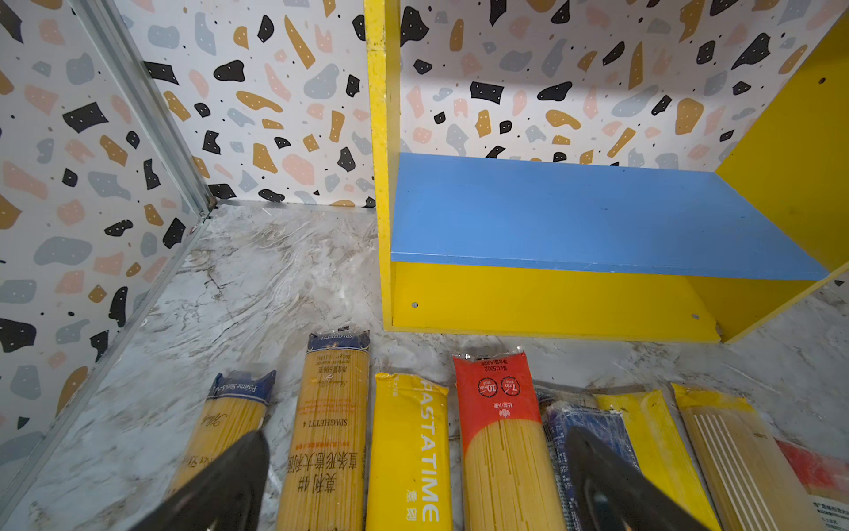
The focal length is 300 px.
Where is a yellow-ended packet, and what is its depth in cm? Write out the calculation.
Location: (411, 463)
Endpoints: (371, 452), (449, 452)
Span in the image = 449 - 371 = 78 px
Physical span: about 8.0 cm
Distance = focal length * physical span / span in the image = 300 * 8.0 / 78 = 30.8 cm
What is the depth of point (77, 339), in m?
0.39
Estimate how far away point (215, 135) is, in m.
0.51
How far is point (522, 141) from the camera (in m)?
0.53
